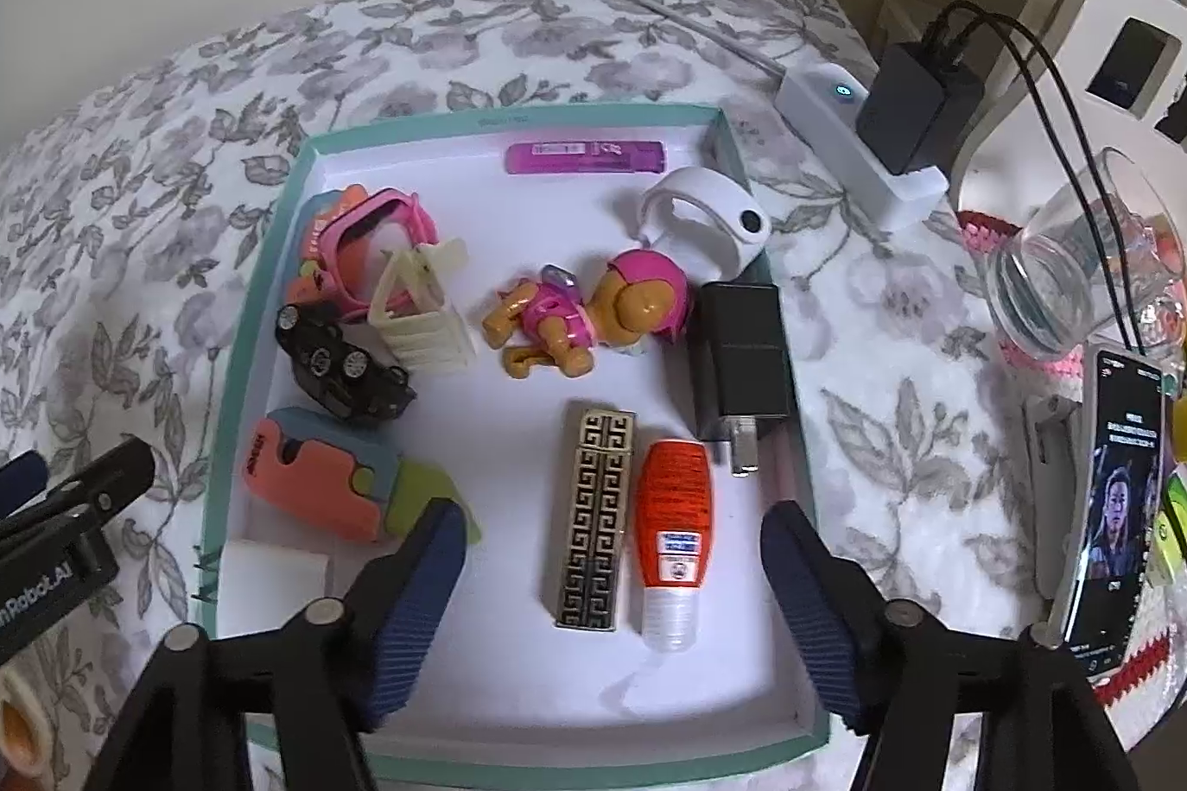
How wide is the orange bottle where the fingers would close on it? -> About 1.0in
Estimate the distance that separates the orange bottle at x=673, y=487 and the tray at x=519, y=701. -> About 3.9in
